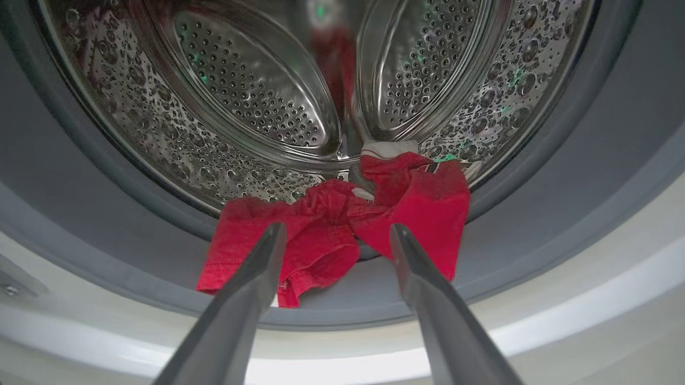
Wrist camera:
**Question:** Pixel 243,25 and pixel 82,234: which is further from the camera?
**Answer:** pixel 243,25

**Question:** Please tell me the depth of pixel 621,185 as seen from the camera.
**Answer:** about 11.6 centimeters

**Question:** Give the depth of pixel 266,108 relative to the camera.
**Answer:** about 45.4 centimeters

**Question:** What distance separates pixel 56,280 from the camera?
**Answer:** about 14.5 centimeters

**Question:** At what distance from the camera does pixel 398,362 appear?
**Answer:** about 21.3 centimeters

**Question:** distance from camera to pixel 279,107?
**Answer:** about 45.5 centimeters

